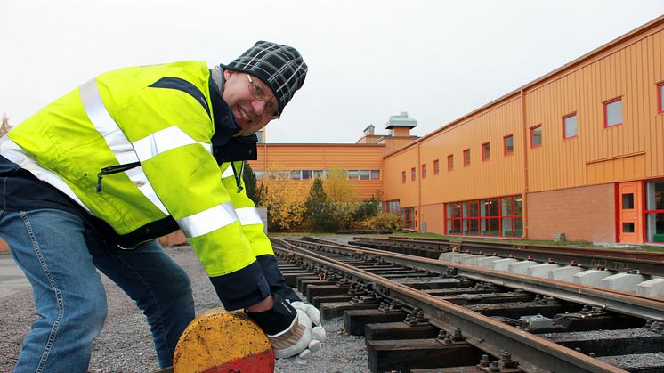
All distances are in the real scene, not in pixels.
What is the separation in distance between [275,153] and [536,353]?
44121 millimetres

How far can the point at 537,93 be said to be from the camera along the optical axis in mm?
21859

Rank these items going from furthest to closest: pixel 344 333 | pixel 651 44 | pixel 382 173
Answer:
pixel 382 173, pixel 651 44, pixel 344 333

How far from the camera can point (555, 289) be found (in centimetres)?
466

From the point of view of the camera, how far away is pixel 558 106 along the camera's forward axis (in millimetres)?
20391

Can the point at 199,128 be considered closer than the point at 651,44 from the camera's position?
Yes

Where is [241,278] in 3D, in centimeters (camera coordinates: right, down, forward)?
(-32, 32, 175)

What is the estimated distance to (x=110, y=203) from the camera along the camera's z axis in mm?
1940

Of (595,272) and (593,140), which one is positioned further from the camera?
(593,140)

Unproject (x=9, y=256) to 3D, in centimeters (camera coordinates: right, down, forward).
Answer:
(-987, 215, 1529)

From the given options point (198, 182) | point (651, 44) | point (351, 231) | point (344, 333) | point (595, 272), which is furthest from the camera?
point (351, 231)

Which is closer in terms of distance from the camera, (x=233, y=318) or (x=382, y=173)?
(x=233, y=318)

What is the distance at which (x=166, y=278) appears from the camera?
2.49 meters

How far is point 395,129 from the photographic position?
184ft

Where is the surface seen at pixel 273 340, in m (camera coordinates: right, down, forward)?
(-0.23, 0.60, 1.95)

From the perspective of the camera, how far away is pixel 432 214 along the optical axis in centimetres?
3397

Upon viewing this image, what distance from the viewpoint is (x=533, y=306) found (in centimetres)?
428

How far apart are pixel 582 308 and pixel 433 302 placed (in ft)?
4.83

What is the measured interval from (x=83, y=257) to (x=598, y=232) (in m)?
19.2

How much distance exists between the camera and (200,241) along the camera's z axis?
1708 mm

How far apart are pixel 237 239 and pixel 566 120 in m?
21.1

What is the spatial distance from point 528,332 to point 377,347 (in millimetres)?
979

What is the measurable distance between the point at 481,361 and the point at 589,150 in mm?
18122
